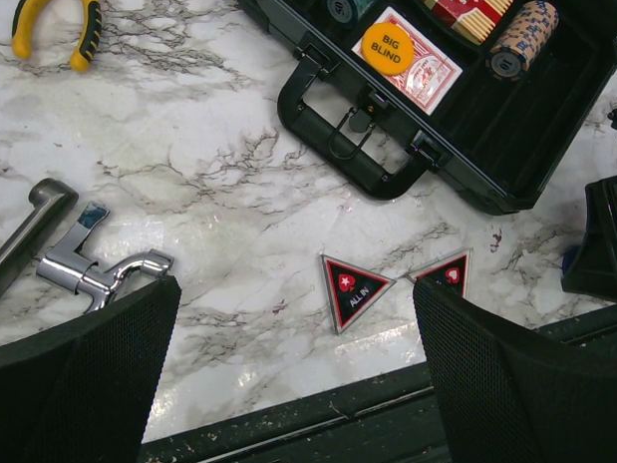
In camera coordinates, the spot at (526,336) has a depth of 8.8 centimeters.
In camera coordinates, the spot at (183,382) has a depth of 30.5 centimeters.
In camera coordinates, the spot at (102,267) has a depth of 30.2 centimeters.
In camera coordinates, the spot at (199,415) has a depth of 30.4 centimeters.
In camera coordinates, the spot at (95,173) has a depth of 31.1 centimeters.
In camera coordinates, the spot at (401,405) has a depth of 33.9 centimeters.
